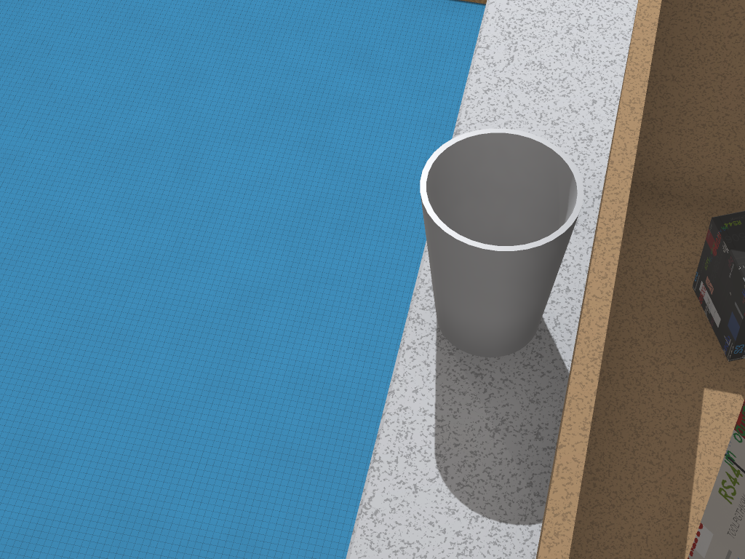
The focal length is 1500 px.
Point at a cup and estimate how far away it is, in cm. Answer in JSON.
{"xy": [497, 209], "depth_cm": 77.2}
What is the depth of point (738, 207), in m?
0.834
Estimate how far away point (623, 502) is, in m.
0.721
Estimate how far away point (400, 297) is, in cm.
195.5
